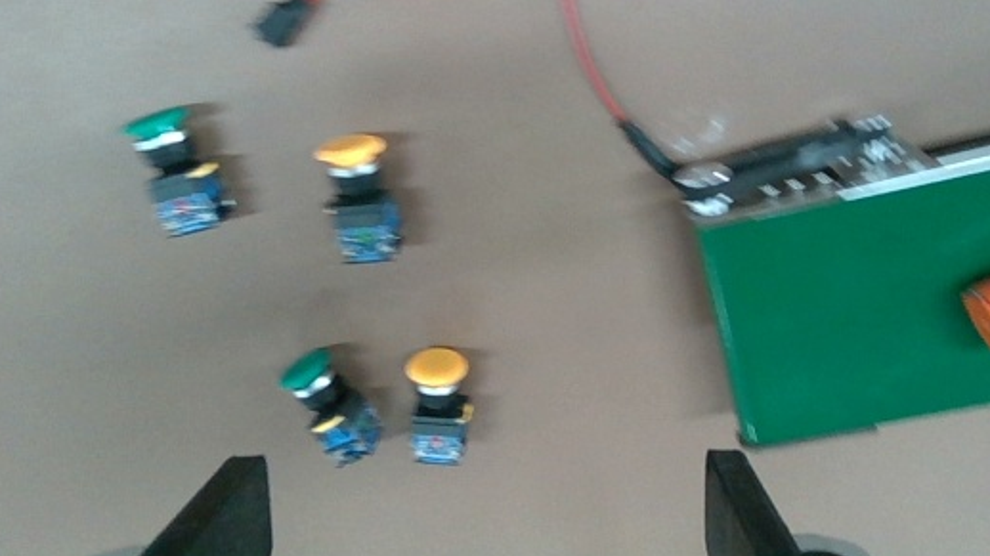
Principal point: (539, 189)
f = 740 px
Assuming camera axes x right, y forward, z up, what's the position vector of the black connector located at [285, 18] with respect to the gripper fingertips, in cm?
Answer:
[-14.3, 28.2, 16.6]
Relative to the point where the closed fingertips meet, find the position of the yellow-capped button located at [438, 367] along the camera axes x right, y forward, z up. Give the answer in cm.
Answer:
[-5.8, 34.0, -5.9]
